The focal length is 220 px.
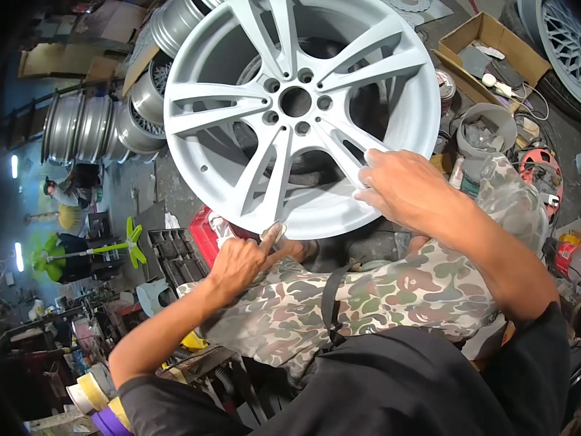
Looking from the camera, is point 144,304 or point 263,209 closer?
point 263,209

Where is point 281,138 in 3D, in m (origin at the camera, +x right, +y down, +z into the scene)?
(-0.018, -0.159, 0.425)

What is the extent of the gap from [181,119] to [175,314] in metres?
0.368

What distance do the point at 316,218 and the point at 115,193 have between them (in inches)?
102.33

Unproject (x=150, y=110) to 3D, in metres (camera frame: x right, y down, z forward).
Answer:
(-0.688, -0.526, 0.836)

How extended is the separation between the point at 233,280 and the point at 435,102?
18.46 inches

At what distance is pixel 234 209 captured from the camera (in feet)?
1.476

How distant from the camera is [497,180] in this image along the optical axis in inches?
8.65

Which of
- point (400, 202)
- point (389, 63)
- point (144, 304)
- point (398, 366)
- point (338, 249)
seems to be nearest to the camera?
point (400, 202)

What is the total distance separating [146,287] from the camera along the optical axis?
4.088 feet

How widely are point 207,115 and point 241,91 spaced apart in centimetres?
8.4

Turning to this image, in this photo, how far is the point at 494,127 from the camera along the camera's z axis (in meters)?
0.402

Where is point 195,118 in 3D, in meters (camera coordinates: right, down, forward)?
(-0.198, -0.205, 0.398)

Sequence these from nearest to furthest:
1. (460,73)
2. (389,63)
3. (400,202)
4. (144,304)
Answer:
(400,202) → (389,63) → (460,73) → (144,304)

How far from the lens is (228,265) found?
1.143ft

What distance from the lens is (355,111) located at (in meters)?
0.529

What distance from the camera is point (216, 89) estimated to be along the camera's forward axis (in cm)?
36.8

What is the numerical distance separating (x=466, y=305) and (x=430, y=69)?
397 mm

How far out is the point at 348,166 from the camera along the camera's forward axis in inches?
15.47

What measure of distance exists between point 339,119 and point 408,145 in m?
0.142

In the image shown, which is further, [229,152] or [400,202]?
[229,152]

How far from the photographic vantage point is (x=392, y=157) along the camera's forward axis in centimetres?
22.2

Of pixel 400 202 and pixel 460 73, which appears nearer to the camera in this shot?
pixel 400 202
